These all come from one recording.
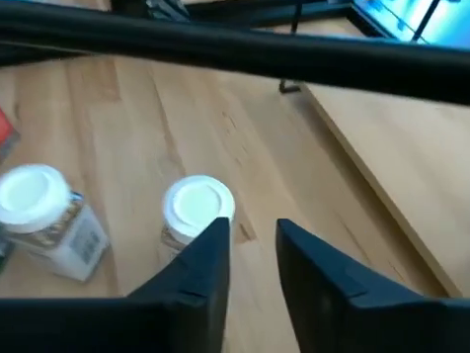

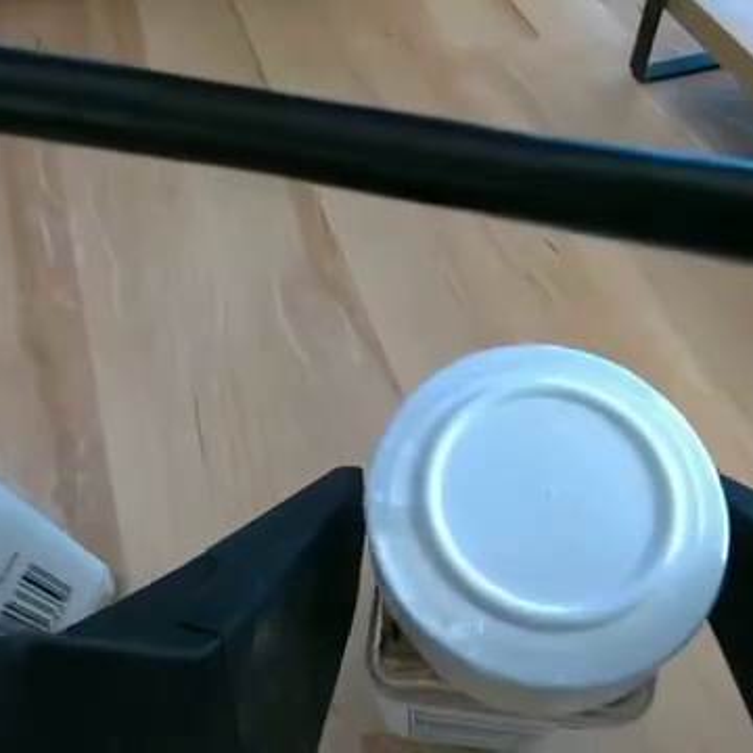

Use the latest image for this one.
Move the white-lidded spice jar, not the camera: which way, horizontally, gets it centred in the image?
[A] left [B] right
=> A
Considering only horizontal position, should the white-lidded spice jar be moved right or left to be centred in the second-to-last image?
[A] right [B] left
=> A
